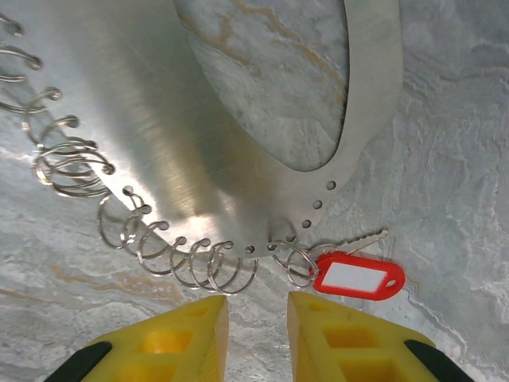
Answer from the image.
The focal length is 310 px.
Do you need to move left to be aligned with the red-tagged key? Yes or no?
No
tcp to the red-tagged key along the approach axis, how far
A rough figure will do.
It's 45 millimeters.
